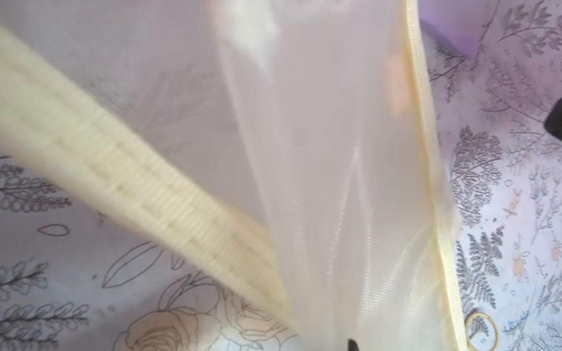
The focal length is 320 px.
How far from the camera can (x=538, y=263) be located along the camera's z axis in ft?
0.718

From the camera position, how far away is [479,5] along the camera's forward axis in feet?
0.582

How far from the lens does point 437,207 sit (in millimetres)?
172

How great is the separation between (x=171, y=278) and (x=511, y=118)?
22.0 cm

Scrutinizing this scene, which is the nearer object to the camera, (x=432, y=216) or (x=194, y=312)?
(x=194, y=312)

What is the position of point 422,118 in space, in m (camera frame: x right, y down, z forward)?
(0.076, -0.029, 0.163)

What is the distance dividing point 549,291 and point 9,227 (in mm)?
325

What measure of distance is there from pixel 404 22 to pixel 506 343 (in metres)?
0.217

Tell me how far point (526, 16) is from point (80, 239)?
27.7 centimetres

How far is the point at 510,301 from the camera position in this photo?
0.677 ft

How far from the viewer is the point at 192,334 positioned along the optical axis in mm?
126

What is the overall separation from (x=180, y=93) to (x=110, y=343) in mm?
80

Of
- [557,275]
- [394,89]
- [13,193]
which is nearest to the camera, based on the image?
[13,193]

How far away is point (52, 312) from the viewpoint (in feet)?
0.364

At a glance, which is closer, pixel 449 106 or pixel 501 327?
pixel 449 106

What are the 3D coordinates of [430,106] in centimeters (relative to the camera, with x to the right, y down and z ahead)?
(8.3, -3.6, 16.5)

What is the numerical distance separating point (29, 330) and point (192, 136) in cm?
7.0

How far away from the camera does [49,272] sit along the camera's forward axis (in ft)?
0.362

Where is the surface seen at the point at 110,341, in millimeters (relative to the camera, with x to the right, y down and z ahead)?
(-53, 50, 117)

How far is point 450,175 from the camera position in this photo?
6.88 inches

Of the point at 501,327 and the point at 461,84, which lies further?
the point at 501,327

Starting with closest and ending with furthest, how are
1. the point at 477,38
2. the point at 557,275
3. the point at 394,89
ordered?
the point at 394,89 → the point at 477,38 → the point at 557,275

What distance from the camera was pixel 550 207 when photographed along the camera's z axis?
8.77 inches
